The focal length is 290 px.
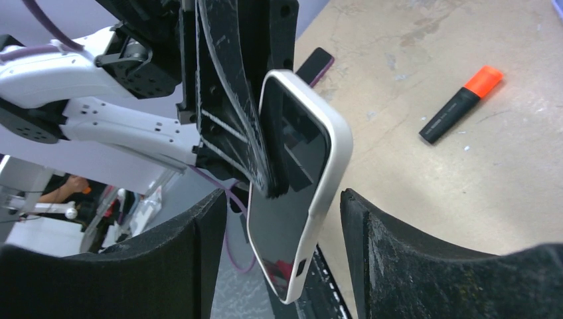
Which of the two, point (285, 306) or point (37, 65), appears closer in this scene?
point (37, 65)

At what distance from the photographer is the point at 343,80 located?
1.697 ft

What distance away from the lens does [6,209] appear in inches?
38.78

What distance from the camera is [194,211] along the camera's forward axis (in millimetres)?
109

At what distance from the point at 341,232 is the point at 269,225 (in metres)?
0.24

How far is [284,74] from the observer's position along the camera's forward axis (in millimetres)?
156

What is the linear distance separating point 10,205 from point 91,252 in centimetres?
85.3

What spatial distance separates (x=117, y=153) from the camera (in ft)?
3.00

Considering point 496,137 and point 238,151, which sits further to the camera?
point 496,137

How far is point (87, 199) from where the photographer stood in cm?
151.4

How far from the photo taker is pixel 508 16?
349mm

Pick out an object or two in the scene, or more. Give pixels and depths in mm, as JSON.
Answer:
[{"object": "phone", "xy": [291, 192], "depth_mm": 157}, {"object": "orange cap", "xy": [484, 81], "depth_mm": 327}]

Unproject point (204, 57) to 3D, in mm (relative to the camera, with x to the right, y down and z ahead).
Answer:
(-52, -67, 180)

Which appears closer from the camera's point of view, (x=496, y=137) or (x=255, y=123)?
(x=255, y=123)

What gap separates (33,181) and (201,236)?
4.102ft

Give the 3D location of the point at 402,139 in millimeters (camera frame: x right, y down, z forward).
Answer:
(157, -33, 391)

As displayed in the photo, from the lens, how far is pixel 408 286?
0.218 ft

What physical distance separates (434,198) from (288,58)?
0.817ft
